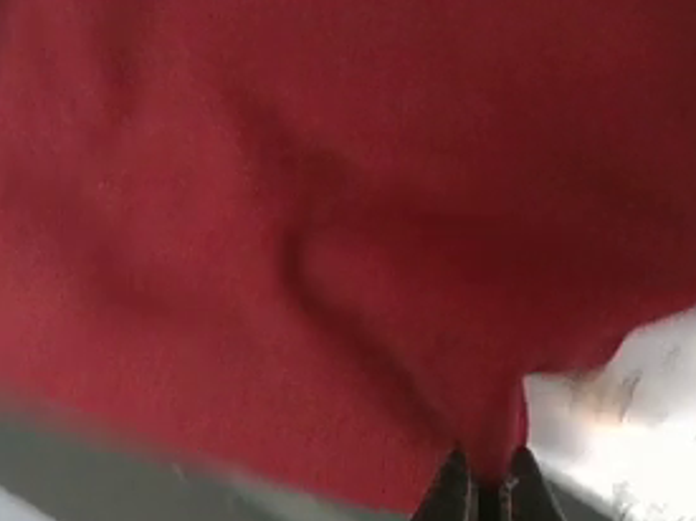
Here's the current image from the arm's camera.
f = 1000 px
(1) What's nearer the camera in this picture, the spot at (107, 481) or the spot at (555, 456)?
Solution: spot at (555, 456)
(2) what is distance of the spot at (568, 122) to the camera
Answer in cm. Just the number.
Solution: 12.1
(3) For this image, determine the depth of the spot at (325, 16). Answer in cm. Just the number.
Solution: 13.0
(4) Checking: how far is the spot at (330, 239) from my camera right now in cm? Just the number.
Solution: 14.8
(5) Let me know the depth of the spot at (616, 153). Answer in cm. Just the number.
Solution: 12.1
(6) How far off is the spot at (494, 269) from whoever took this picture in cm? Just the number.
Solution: 13.8
